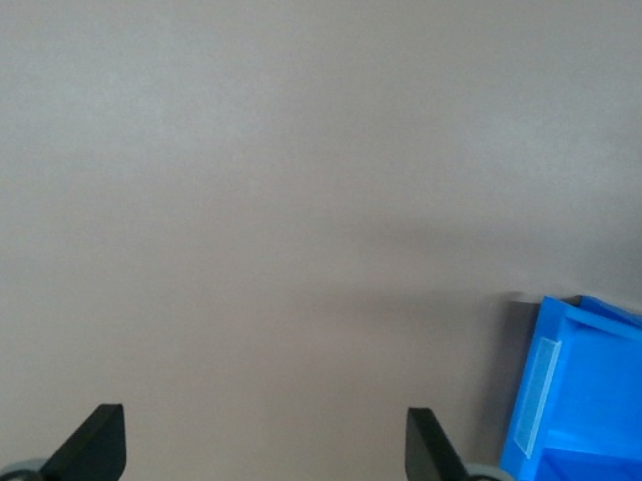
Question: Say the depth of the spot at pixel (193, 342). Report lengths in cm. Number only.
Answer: 62.6

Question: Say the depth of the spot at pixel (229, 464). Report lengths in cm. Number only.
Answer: 65.5

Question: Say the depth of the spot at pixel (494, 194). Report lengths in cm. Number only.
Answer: 61.2

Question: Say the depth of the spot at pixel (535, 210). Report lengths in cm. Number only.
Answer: 61.7

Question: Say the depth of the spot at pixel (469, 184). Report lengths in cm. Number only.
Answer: 61.0

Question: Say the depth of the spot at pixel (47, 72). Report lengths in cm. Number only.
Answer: 56.6

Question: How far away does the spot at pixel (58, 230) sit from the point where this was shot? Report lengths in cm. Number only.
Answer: 59.7

